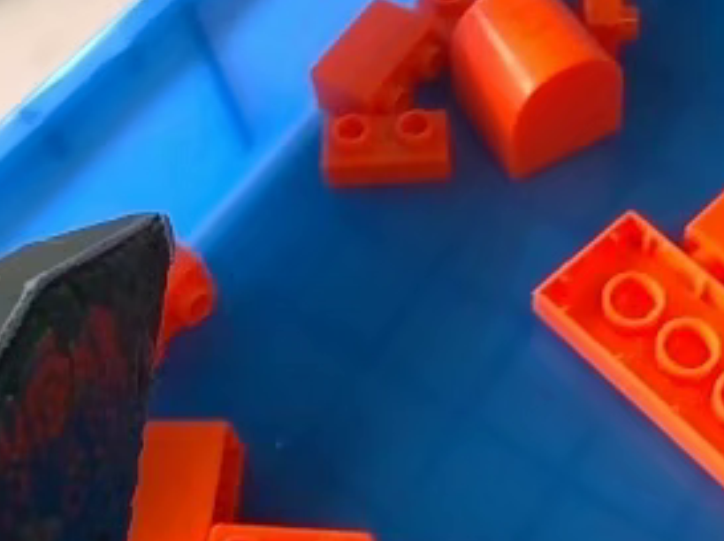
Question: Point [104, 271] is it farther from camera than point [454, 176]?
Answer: no

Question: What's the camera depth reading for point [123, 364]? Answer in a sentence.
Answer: The camera is separated from point [123, 364] by 3.5 inches.

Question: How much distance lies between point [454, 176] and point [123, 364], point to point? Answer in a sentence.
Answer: Point [454, 176] and point [123, 364] sit about 6.5 inches from each other.

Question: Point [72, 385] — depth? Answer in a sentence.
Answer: In camera coordinates, point [72, 385] has a depth of 3.1 inches.

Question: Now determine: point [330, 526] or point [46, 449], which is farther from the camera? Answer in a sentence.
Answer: Looking at point [330, 526] and point [46, 449], the one further back is point [330, 526].

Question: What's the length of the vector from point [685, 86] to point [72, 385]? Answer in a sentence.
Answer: The vector from point [685, 86] to point [72, 385] has a length of 8.0 inches.

